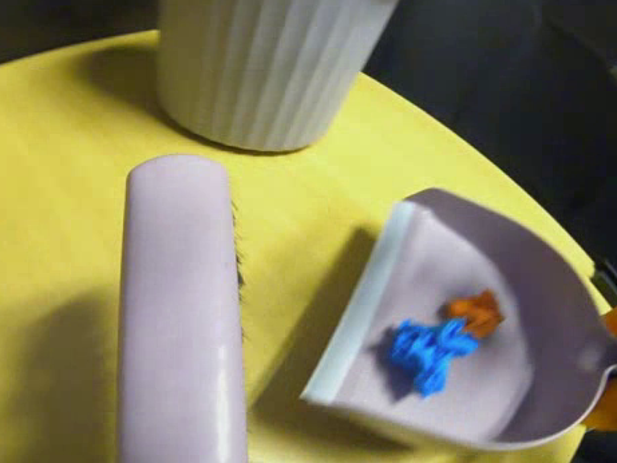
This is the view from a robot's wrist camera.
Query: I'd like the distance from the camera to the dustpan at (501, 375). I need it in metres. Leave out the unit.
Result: 0.276
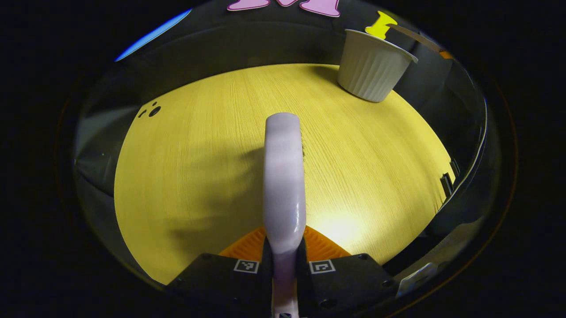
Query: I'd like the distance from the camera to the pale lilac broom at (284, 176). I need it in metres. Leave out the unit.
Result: 0.113
